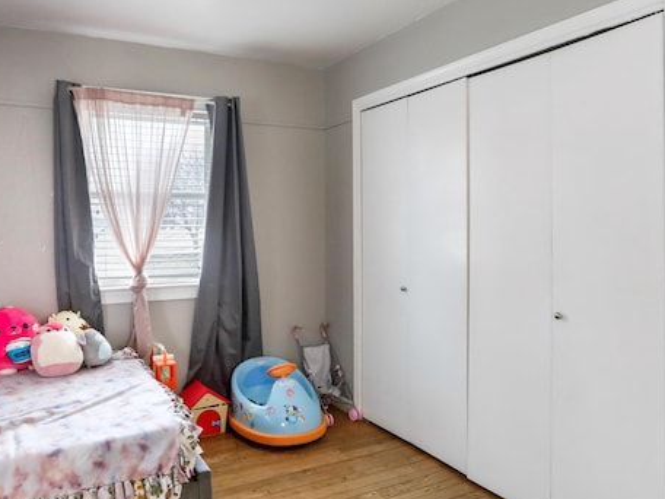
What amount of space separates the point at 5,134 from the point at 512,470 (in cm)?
328

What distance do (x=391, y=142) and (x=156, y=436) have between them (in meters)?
2.17

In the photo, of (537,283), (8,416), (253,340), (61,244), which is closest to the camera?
(8,416)

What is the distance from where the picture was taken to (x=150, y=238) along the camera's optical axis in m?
3.18

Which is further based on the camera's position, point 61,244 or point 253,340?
point 253,340

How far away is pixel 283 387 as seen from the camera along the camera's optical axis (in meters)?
3.18

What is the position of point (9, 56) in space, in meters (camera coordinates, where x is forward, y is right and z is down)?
(2.78, -1.91, -1.14)

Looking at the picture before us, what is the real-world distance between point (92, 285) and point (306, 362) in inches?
63.8

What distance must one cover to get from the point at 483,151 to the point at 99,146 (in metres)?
2.23

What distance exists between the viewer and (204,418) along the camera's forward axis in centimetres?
323

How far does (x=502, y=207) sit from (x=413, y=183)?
0.65 meters

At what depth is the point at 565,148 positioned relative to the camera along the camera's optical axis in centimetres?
227

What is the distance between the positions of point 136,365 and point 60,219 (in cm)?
100

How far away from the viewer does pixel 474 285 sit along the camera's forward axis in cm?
273

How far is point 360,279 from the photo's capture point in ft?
11.7

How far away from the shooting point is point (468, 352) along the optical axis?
2779mm

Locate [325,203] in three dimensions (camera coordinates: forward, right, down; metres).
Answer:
(3.93, -0.06, -0.36)

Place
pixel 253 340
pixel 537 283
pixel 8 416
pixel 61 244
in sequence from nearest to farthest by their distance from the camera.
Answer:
1. pixel 8 416
2. pixel 537 283
3. pixel 61 244
4. pixel 253 340

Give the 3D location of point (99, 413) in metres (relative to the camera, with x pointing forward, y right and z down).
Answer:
(2.11, -1.00, 0.70)

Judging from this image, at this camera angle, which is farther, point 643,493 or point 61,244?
point 61,244

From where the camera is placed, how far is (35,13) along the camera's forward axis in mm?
2643

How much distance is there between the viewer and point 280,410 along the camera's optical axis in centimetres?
310

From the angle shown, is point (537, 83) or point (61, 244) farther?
point (61, 244)
